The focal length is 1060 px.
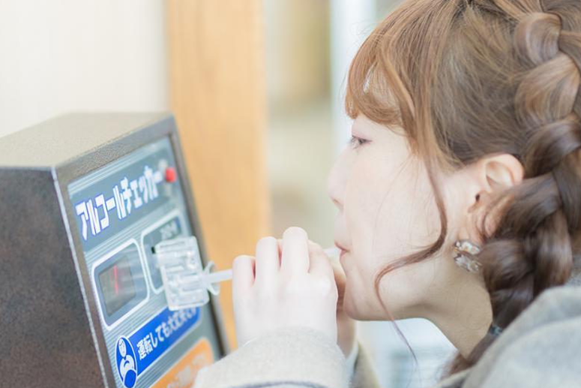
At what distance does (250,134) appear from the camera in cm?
118

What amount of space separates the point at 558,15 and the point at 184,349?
412 mm

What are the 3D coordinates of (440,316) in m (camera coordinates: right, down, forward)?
(0.13, 0.10, 0.89)

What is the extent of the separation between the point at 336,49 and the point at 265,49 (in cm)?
96

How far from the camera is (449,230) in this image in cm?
83

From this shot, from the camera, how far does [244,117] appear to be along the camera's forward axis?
118 centimetres

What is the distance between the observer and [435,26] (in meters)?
0.84

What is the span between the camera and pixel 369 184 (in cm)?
85

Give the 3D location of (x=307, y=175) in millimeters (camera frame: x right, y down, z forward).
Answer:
(32, -35, 2021)

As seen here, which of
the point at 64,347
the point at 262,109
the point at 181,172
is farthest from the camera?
the point at 262,109

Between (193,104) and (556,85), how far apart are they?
0.51m

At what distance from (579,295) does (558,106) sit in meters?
0.15

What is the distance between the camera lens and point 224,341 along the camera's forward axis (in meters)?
1.02

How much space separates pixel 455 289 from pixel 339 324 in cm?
18

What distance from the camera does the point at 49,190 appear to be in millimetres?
735

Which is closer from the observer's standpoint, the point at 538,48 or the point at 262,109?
the point at 538,48

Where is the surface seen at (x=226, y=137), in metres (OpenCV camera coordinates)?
(-0.07, -0.06, 1.18)

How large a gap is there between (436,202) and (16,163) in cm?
31

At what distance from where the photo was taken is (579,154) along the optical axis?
0.75m

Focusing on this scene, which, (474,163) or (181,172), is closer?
(474,163)

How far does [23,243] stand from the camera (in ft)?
2.45

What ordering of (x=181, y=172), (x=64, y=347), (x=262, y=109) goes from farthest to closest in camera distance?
(x=262, y=109) → (x=181, y=172) → (x=64, y=347)
